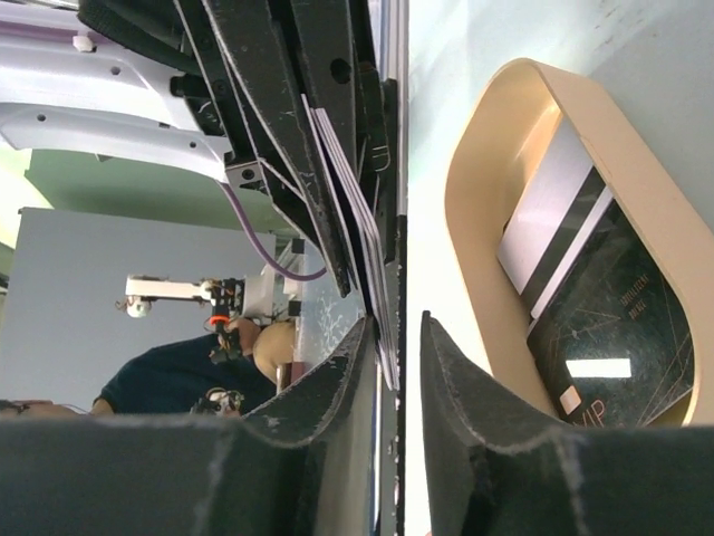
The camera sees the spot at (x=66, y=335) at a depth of 77.2 in.
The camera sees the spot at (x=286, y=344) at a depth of 39.3 in.
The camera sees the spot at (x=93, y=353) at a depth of 76.9 in.
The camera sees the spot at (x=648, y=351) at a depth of 6.2 in.
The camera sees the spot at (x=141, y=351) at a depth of 78.1 in.
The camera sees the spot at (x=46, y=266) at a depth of 80.0 in.
